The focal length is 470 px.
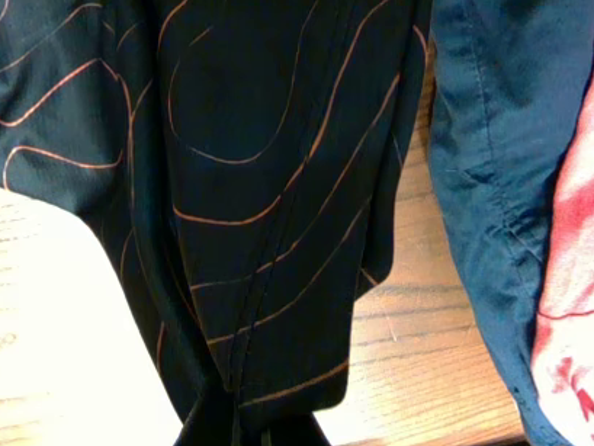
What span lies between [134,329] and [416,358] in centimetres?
17.0

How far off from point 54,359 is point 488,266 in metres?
0.232

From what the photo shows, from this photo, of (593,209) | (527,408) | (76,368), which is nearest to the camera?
(593,209)

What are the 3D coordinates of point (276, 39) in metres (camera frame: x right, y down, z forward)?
(-0.007, -0.064, 0.163)

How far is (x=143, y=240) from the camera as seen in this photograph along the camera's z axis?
16.3cm

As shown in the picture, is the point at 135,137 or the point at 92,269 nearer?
the point at 135,137

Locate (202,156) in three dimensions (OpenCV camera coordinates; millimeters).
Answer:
(-32, -22, 155)

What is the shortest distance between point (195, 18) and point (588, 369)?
0.246 meters

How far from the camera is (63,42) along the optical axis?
0.172 metres

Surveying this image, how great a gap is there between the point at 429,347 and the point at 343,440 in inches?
3.64

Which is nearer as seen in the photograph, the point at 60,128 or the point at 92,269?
the point at 60,128

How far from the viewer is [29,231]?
8.32 inches

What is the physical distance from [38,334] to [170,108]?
0.160 metres

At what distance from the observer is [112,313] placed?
242 millimetres

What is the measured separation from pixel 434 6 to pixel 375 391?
22.8cm

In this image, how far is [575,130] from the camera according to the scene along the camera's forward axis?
0.194 m

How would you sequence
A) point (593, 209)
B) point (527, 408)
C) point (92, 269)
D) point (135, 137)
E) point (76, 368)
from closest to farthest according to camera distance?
point (135, 137) → point (593, 209) → point (92, 269) → point (76, 368) → point (527, 408)

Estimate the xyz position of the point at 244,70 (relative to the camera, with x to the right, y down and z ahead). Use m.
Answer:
(-0.018, -0.052, 0.160)

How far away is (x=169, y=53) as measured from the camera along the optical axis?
16.5cm

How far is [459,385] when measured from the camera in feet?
1.047

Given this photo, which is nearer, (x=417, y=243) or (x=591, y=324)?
(x=591, y=324)

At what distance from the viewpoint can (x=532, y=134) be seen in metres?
0.192

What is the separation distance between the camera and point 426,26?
0.179 m
